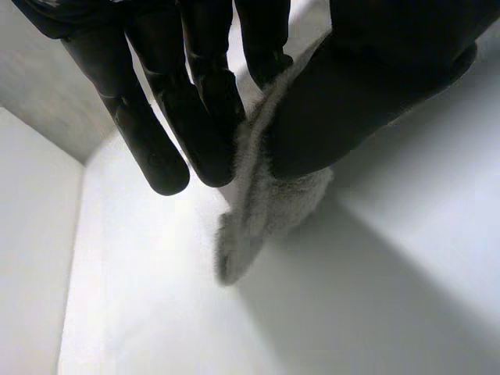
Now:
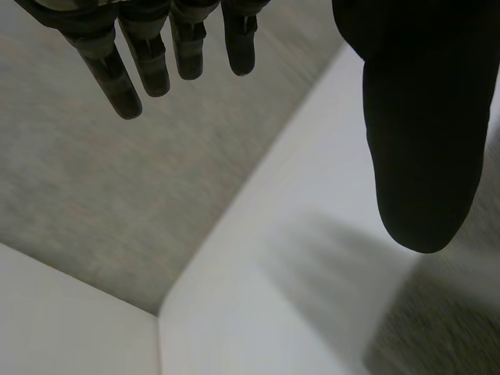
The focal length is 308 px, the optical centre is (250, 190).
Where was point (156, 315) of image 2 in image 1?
[83, 165]
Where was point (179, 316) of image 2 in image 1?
[103, 163]
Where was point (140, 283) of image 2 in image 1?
[72, 134]
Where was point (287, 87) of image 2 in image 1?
out of view
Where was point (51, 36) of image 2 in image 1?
out of view
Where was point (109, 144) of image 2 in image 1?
out of view
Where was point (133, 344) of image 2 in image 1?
[59, 175]
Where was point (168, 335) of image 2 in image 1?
[91, 176]
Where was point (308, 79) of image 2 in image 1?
out of view
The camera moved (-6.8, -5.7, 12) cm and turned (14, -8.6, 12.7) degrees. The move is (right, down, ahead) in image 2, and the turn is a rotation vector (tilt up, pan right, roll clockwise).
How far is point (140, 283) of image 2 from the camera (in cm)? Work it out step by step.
Same point in image 1: (72, 134)
Lens distortion: small
Corrected for the turn = (72, 134) rotated by (-14, 8.6, -12.7) degrees = (130, 243)
Disparity in y = 243 - 283 = -40 px
Pixels from centre = 243 - 190 = 53 px
Depth = (focal length * move down - pixels from centre * move ahead) / disparity = (308 * (-5.7) - 53 * 12) / (-40) = (-1755.6 - 636) / (-40) = -2391.6 / (-40) = 59.8 cm
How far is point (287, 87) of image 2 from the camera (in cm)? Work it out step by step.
Same point in image 1: out of view, so can't triangulate
Depth by eye ~ 61.0 cm
